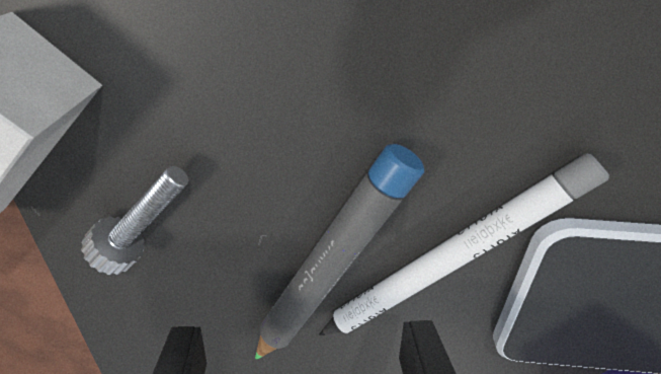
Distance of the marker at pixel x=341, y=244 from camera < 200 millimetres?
yes
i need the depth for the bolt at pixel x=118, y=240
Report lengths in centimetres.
Somewhere near 14.3 centimetres.
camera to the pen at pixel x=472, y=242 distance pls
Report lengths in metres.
I'd estimate 0.144 metres.
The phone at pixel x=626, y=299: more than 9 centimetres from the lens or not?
yes
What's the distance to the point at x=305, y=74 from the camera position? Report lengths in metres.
It's 0.123 metres away.
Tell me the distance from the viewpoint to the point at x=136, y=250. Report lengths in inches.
Roughly 5.9 inches.
